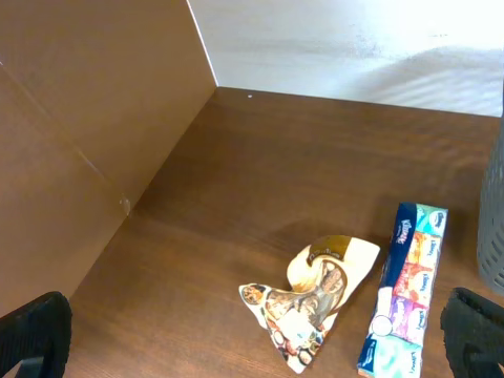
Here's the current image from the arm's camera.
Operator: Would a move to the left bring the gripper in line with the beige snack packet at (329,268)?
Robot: No.
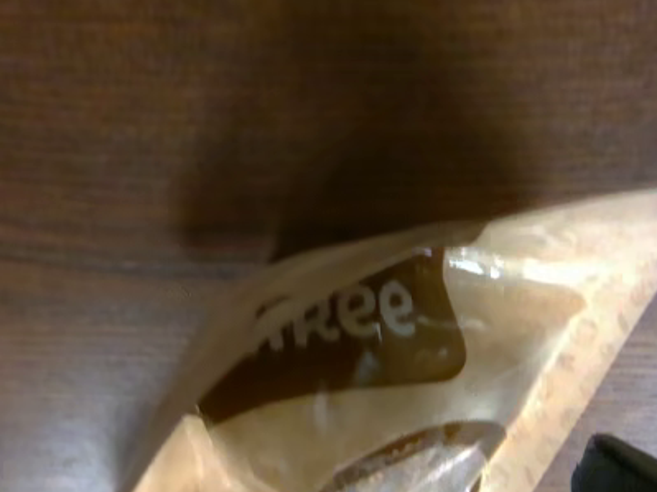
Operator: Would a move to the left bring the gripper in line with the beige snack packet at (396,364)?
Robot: No.
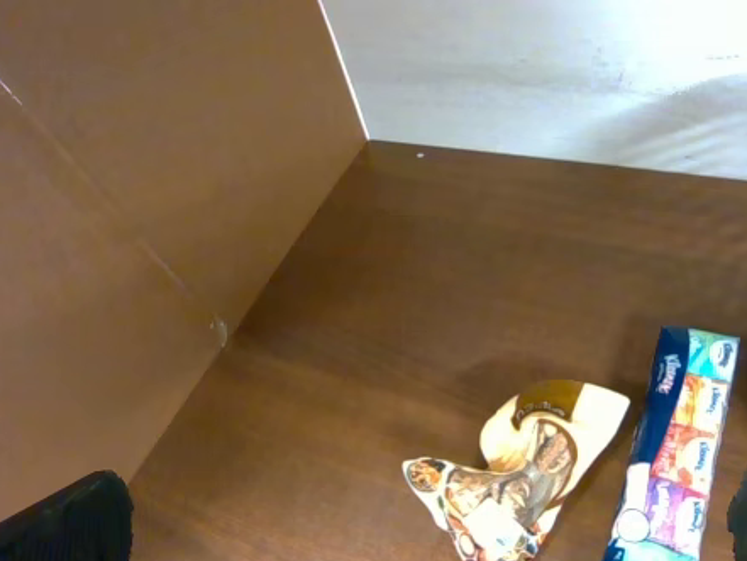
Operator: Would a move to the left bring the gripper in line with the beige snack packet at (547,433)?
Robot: No.
